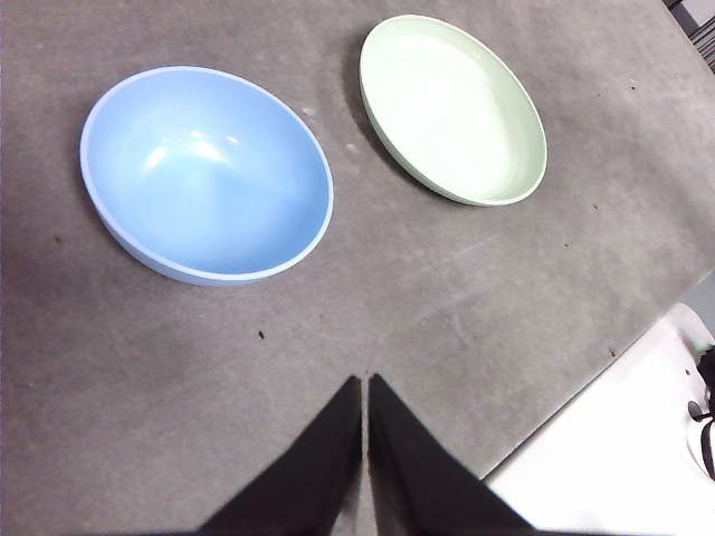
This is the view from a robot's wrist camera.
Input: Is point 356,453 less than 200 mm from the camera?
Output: yep
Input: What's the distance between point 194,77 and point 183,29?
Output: 106 mm or so.
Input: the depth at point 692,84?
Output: The depth is 795 mm.
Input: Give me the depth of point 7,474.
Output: Point 7,474 sits about 233 mm away.
